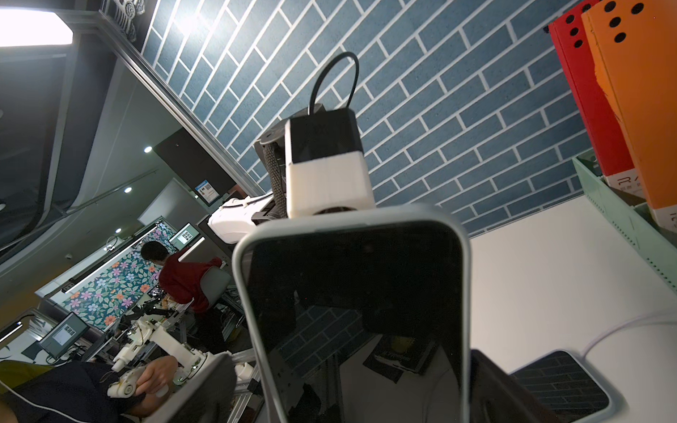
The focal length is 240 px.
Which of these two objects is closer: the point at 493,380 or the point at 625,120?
the point at 493,380

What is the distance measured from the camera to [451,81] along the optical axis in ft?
1.611

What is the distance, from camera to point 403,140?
577 mm

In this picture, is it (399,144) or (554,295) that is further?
(399,144)

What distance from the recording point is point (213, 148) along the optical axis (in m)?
0.723

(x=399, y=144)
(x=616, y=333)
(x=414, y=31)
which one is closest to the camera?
(x=616, y=333)

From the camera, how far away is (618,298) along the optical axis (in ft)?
1.054

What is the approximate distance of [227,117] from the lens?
2.225 feet

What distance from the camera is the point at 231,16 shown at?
53.7cm

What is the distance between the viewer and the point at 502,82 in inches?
18.36

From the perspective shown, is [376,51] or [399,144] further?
[399,144]

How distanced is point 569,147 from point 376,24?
17.29 inches

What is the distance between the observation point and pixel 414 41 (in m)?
0.473

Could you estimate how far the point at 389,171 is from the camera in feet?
2.057

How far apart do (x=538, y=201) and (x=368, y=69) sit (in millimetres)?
465

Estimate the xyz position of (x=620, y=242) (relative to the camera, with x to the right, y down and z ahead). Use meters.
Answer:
(0.438, 0.044, 0.368)

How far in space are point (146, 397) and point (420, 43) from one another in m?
1.119

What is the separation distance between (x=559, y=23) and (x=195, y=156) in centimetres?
87.2

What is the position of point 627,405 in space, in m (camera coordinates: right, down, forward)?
(0.312, 0.195, 0.249)

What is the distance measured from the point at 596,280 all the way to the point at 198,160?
3.175ft

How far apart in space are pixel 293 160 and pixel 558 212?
0.609 metres

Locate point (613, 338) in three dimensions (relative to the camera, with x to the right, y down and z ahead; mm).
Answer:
(348, 149, 295)

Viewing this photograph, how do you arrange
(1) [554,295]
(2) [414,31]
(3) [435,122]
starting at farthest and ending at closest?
(3) [435,122]
(2) [414,31]
(1) [554,295]
